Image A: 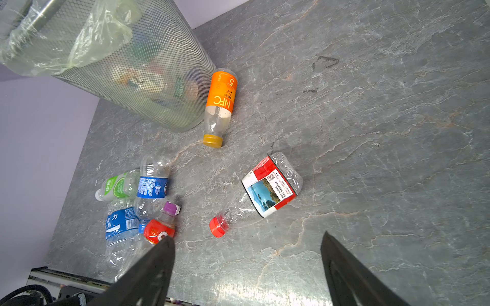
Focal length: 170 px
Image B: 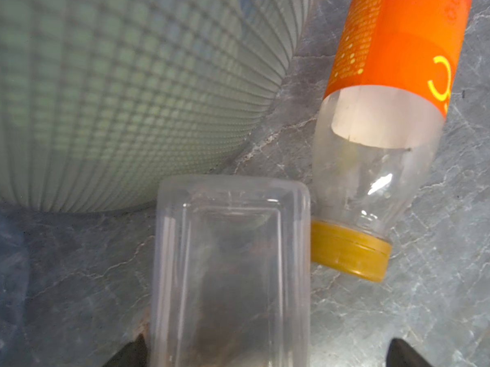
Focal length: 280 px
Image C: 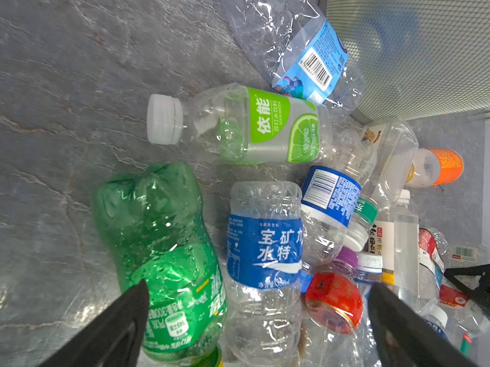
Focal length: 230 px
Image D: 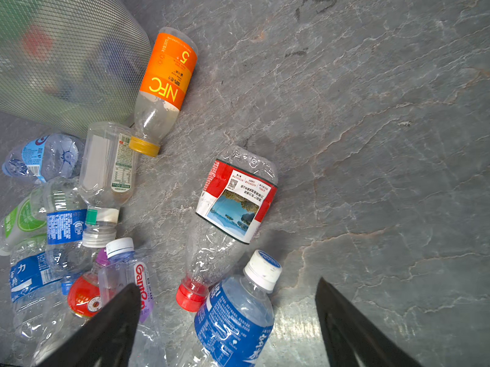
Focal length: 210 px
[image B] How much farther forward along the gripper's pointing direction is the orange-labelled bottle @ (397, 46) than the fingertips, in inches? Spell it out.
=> three inches
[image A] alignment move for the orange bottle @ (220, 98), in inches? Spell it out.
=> two inches to the left, zero inches up
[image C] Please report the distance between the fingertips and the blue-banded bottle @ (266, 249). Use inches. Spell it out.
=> three inches
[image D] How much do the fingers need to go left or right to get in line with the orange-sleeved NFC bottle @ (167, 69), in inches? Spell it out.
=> three inches to the left
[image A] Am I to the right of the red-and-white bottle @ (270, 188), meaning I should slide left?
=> no
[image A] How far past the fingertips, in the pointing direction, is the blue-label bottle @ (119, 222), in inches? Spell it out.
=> eight inches
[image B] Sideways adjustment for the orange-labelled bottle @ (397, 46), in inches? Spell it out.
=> two inches to the right
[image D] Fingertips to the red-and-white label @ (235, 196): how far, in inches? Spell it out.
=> five inches
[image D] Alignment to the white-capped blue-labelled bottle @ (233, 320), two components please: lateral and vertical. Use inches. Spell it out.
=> zero inches to the right, four inches down
